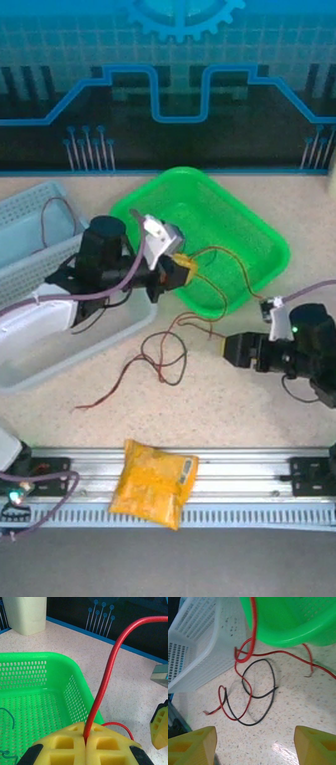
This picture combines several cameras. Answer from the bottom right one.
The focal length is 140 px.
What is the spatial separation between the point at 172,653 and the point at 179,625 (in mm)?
100

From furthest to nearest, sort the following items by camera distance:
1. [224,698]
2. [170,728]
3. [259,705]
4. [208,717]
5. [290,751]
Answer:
1. [170,728]
2. [208,717]
3. [224,698]
4. [259,705]
5. [290,751]

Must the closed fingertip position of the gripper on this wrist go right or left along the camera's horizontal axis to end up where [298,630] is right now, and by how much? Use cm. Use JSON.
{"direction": "right", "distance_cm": 3.6}

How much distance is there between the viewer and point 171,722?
0.563m

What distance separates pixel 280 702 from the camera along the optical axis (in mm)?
221

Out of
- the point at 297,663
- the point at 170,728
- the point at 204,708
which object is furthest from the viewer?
the point at 170,728

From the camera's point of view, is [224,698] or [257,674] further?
[224,698]

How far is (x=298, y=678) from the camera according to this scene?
209mm

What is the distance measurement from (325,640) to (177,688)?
364 millimetres

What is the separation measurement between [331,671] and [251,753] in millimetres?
186

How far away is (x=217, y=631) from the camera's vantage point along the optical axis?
0.204 m

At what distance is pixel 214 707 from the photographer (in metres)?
0.360

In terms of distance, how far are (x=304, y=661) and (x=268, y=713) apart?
0.340 feet

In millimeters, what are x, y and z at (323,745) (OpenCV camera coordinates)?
(37, 34, 71)

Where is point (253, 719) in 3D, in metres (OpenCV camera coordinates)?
(0.002, 0.071, 0.254)

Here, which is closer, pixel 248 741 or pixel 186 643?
pixel 248 741

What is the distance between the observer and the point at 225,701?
32.9cm

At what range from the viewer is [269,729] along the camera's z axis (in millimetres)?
224

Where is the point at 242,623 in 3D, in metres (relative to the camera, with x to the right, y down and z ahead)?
(-0.022, -0.133, 0.315)

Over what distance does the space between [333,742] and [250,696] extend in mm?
203

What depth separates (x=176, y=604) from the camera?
0.644m

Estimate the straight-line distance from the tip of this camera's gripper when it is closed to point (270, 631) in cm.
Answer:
9.8

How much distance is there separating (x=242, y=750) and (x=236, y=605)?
1.005 feet

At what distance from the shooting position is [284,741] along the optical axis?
201mm

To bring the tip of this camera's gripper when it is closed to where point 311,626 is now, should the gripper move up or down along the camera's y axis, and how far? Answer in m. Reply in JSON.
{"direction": "up", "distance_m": 0.078}

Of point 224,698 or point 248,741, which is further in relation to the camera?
point 224,698

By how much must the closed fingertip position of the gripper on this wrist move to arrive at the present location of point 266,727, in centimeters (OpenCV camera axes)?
(2.3, 4.3, 13.6)
